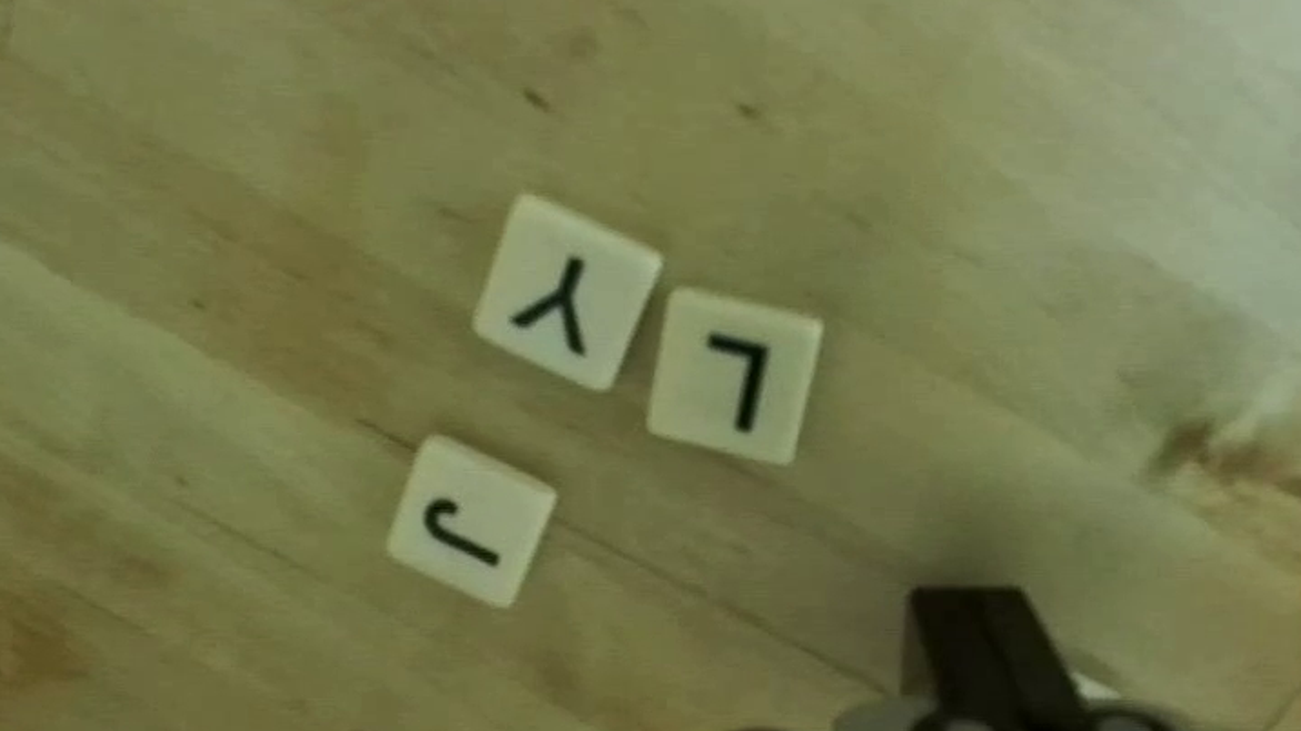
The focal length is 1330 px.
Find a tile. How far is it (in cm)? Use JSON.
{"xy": [471, 515], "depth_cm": 17.5}
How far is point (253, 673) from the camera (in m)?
0.197
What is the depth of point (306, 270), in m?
0.169
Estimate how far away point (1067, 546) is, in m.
0.169
